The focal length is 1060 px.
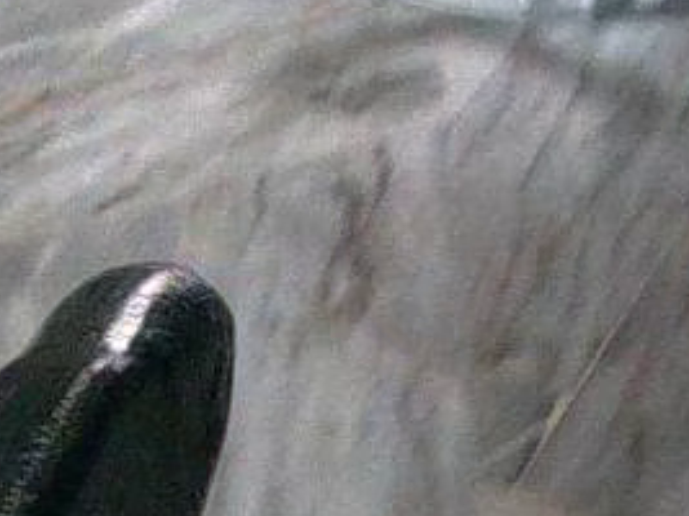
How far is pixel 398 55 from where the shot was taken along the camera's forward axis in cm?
116.3

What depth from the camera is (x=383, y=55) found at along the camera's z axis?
1172 millimetres

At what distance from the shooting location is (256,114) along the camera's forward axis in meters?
1.19

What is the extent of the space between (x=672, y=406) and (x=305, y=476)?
0.993 ft

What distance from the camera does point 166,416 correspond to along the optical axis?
0.282 feet

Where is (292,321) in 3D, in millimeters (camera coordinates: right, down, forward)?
(-45, 58, 974)

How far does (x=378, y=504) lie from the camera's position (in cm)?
82.7

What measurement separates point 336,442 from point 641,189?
351mm

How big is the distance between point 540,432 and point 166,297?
753mm

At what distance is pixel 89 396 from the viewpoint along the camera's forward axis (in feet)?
0.25

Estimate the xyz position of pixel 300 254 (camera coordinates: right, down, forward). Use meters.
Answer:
(-0.040, -0.004, 1.024)

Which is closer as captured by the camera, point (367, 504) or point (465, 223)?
point (367, 504)

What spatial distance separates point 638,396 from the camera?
0.80 m

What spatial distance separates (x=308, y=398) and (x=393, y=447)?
9.9 cm

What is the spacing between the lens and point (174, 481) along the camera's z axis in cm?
8.9

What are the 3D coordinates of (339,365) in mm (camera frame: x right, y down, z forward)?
(-3, 94, 924)

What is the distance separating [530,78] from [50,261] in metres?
0.54

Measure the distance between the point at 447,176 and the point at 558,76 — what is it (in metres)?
0.16

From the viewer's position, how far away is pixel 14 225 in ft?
3.98
